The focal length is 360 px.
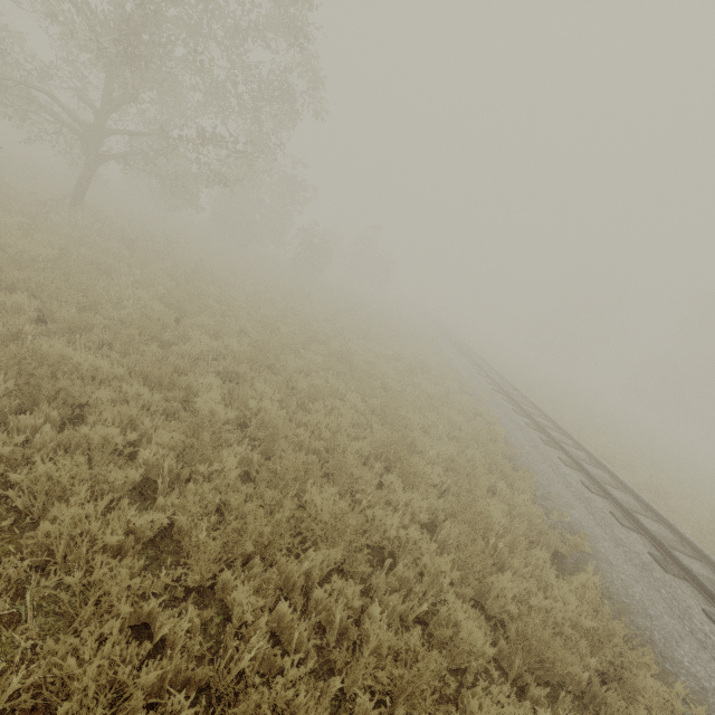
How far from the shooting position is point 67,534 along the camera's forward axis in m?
3.12

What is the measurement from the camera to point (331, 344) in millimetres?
11742

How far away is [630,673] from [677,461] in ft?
77.8

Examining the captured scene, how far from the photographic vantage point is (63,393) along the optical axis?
4.43 m

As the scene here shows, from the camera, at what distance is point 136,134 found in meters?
13.3

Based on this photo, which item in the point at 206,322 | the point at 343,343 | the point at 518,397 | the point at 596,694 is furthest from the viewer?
the point at 518,397

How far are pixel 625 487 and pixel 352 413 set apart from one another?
872cm

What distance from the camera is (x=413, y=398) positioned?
10398mm

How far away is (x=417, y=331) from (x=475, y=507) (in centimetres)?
2090

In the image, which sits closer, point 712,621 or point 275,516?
point 275,516

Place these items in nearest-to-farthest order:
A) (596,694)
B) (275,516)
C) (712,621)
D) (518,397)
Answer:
(275,516) → (596,694) → (712,621) → (518,397)

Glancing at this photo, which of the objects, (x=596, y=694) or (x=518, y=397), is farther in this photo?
(x=518, y=397)

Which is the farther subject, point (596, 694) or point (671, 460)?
point (671, 460)

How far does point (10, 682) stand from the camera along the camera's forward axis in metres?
2.36

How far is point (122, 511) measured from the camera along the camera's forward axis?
3486mm

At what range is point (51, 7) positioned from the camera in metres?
9.04

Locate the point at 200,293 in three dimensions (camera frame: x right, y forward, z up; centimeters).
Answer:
(-492, 1121, 201)

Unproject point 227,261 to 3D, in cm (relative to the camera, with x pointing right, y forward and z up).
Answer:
(-659, 1809, 483)

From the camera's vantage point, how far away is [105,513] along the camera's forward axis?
364cm

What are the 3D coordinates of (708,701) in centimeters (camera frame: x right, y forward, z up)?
(430, 438, -420)
